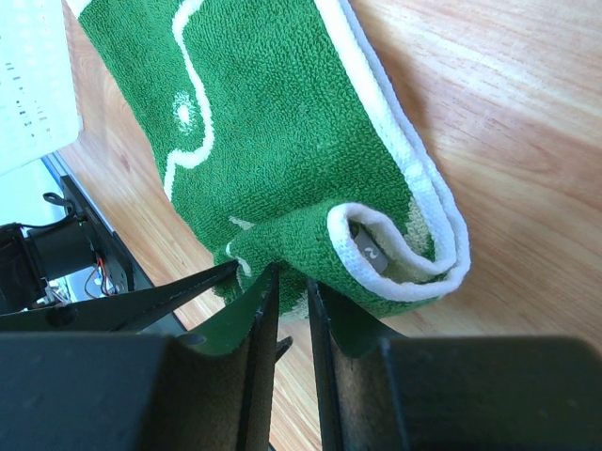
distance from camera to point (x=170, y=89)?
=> 0.17 m or so.
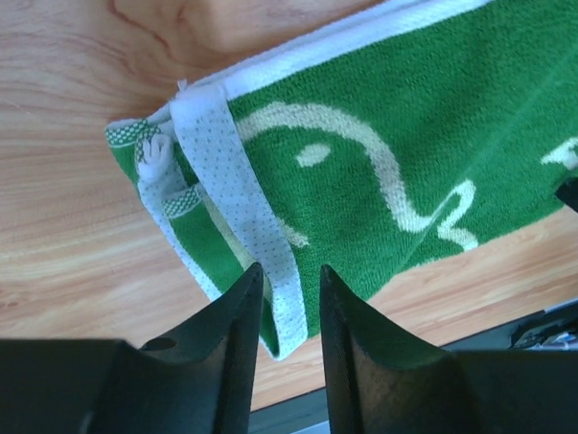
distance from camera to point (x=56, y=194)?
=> 0.13 m or so.
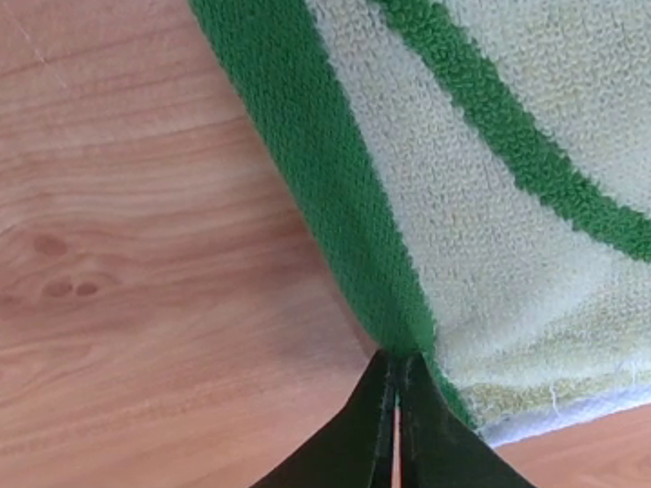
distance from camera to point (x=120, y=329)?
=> 0.15 m or so.
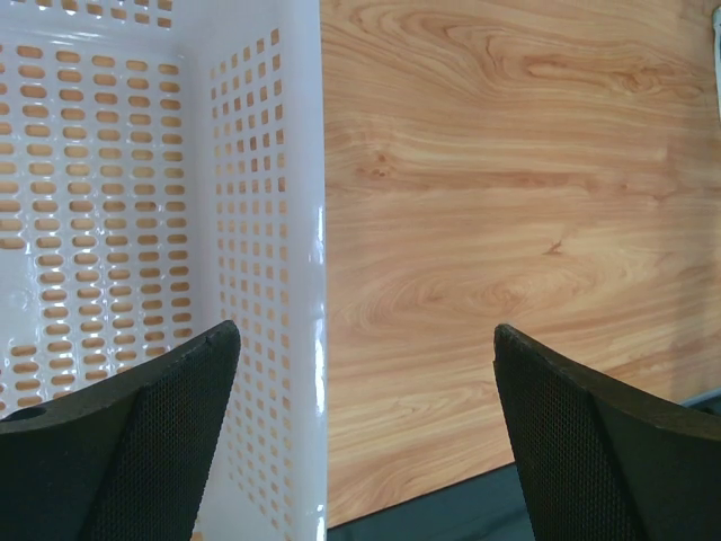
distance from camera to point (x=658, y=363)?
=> 0.51 m or so.
